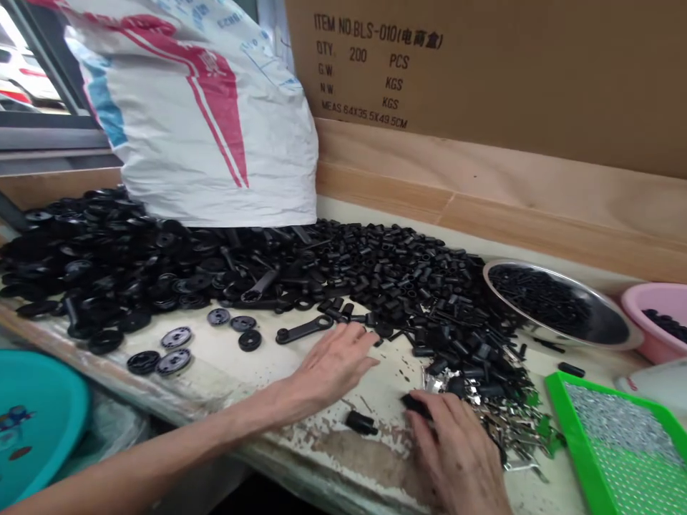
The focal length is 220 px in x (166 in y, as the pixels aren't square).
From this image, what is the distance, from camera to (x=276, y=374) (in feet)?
1.02

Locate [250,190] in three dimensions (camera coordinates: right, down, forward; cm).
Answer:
(-16.1, -15.5, 40.1)

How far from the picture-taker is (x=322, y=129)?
21.36 inches

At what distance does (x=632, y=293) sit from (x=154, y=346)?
0.89 metres

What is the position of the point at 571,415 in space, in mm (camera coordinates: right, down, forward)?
(299, 275, 275)

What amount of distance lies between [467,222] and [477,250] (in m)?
0.11

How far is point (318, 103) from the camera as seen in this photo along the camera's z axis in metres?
0.50

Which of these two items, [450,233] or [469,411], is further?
[450,233]

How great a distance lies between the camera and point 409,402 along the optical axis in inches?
11.39

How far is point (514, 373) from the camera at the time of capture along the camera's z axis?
325 mm

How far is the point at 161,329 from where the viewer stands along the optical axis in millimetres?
354

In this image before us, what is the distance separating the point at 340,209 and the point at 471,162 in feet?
1.21

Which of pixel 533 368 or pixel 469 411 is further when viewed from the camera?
pixel 533 368

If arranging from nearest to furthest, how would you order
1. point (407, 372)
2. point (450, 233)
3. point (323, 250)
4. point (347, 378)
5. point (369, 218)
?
point (347, 378) < point (407, 372) < point (323, 250) < point (450, 233) < point (369, 218)

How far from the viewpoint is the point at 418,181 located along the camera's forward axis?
1.769 ft

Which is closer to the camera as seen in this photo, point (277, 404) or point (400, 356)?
point (277, 404)

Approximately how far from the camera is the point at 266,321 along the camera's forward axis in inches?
15.27

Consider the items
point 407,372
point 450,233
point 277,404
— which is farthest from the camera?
point 450,233

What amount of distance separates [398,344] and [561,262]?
0.50 metres

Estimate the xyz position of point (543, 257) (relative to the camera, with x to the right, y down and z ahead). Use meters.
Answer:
(0.496, -0.001, 0.523)

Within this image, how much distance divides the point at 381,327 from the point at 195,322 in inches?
11.95

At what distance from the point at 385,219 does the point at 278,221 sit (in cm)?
31.2

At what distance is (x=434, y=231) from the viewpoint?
59.0cm
